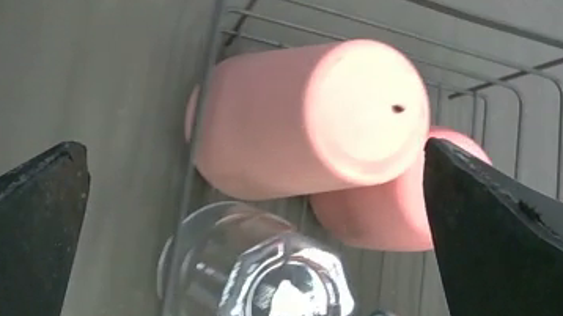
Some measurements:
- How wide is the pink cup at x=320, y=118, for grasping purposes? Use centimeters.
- 6.1 centimeters
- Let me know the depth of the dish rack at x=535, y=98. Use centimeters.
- 51.9 centimeters
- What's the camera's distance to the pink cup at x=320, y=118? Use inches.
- 9.5 inches
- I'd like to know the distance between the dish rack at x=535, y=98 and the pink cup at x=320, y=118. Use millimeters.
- 351 millimeters
